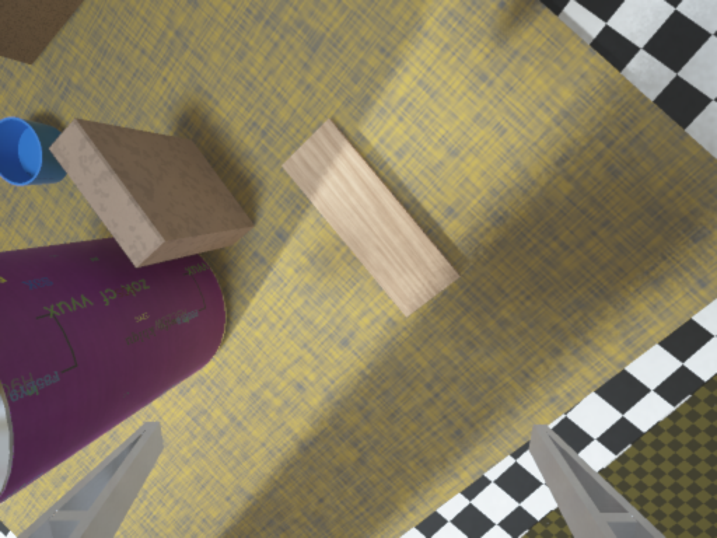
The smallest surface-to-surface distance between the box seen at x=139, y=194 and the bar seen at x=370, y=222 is 3 cm.
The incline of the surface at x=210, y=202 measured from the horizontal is 90 degrees.
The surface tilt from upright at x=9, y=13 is 0 degrees.
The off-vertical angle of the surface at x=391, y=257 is 90 degrees.
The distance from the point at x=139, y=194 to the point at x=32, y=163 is 12 cm.
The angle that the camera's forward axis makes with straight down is 17 degrees.
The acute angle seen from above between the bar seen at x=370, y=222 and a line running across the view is 49 degrees.
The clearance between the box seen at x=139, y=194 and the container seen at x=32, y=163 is 6 cm.
